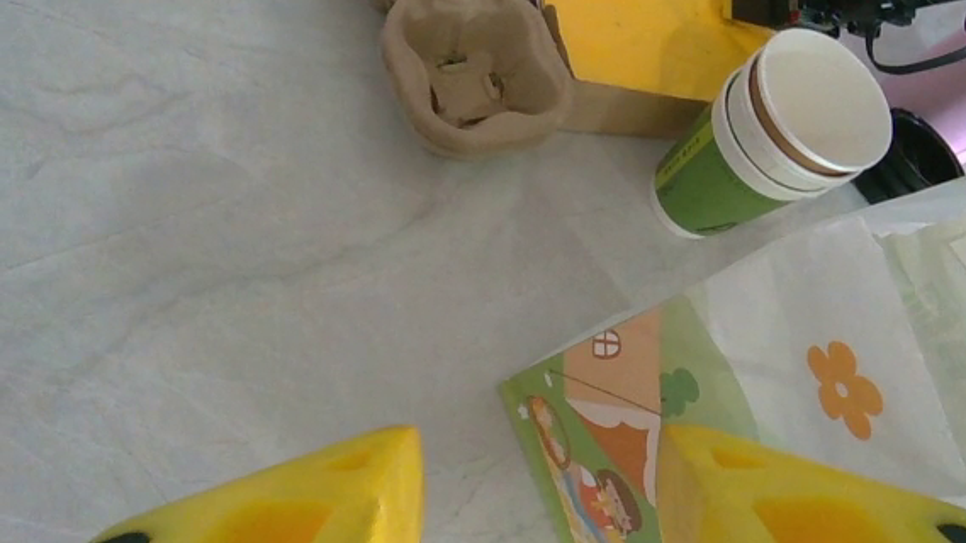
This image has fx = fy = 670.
Input: A lid slides in horizontally and hides the dark round lid seen at (921, 148) only after hiding the coffee seen at (773, 139). From which side of the image does it enter: left or right?
[1] right
[2] left
Output: [2] left
Input: If a scanner moves across this frame right to left, which of the coffee seen at (773, 139) or the dark round lid seen at (921, 148) gets scanned earlier?
[1] the coffee
[2] the dark round lid
Output: [2] the dark round lid
Input: In a nearest-first ordering of the dark round lid seen at (921, 148) and the coffee seen at (773, 139) by distance from the camera, would placing the coffee seen at (773, 139) second be correct or wrong?
[1] wrong
[2] correct
Output: [1] wrong
